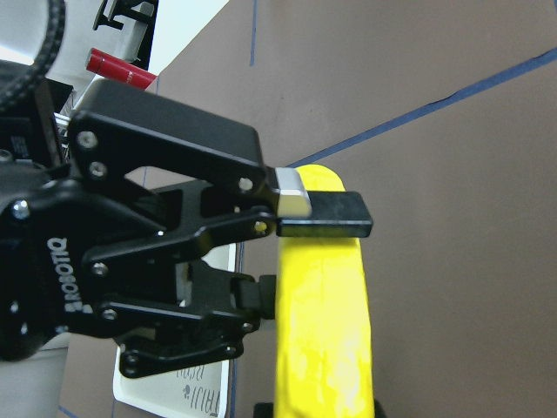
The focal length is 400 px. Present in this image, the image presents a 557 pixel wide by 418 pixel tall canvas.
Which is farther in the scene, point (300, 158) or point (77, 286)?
point (300, 158)

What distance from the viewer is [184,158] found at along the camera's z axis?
12.1 centimetres

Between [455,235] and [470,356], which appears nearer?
[470,356]

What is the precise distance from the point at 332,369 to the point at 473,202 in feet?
0.79

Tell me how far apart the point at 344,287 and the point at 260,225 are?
36 millimetres

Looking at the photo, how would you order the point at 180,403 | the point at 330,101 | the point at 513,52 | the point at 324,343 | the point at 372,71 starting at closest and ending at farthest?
the point at 324,343
the point at 513,52
the point at 372,71
the point at 330,101
the point at 180,403

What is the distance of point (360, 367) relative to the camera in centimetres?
12.4

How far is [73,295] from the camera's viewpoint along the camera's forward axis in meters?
0.14

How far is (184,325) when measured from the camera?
16.0 centimetres

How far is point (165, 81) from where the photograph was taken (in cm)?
94.2

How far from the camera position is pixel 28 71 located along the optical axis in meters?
0.13

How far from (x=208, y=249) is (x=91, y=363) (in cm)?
93.7

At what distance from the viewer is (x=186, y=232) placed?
0.428 feet

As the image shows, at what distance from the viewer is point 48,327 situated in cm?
14.8

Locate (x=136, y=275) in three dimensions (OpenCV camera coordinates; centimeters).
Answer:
(-4.9, 2.3, 13.8)

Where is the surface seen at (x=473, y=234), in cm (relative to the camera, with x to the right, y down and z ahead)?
(14.9, 2.1, 31.0)

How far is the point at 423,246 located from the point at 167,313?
25.0cm

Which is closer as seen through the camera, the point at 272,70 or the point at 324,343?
the point at 324,343

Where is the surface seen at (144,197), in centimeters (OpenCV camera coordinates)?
(-4.5, -0.3, 13.4)

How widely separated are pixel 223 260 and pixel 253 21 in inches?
15.64

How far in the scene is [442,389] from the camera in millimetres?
301

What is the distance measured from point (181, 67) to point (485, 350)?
811mm

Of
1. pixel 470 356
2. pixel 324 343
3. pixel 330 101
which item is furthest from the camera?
pixel 330 101
